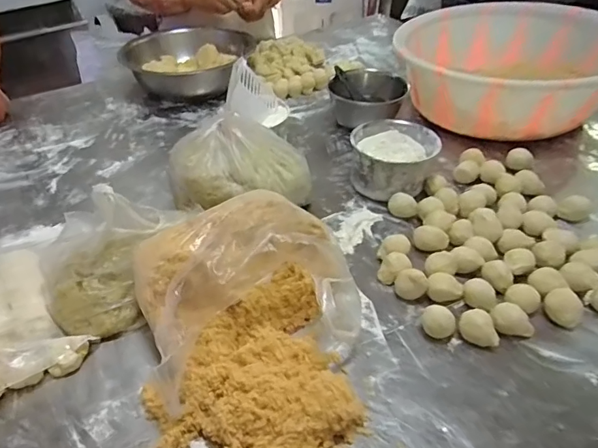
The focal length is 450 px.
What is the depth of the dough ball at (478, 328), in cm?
59.0
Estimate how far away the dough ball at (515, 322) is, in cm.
58.5
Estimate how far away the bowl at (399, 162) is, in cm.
82.9
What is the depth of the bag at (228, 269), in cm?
59.0
